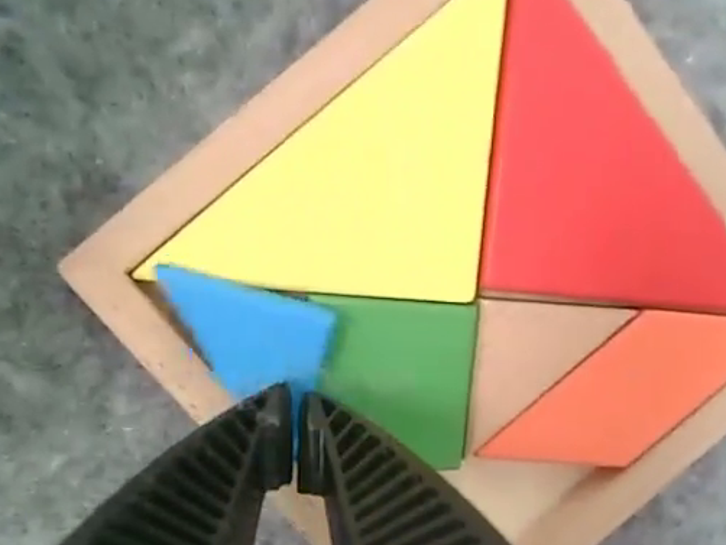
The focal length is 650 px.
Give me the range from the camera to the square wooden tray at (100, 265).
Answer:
Roughly 126 millimetres.
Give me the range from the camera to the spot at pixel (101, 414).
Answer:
Roughly 138 millimetres.
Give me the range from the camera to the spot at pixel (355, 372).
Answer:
Roughly 137 millimetres.
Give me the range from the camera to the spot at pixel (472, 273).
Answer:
Roughly 137 millimetres.
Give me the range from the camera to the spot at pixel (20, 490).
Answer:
Roughly 137 millimetres.
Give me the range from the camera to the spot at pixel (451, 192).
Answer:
Roughly 135 millimetres.
